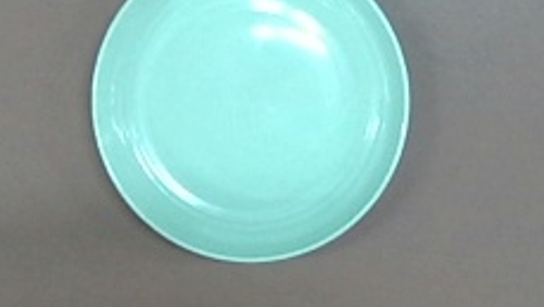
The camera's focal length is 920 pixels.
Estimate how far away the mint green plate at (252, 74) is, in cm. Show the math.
Physical span ≈ 19.7 cm
Edge pixels: (93, 101), (407, 101)
Span in pixels = 407 − 93 = 314 px
Distance from the camera = focal length × physical span / span in pixels = 920 × 19.7 / 314 = 57.7 cm
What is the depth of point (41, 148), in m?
0.61
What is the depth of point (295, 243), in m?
0.60
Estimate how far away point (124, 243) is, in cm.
62.0
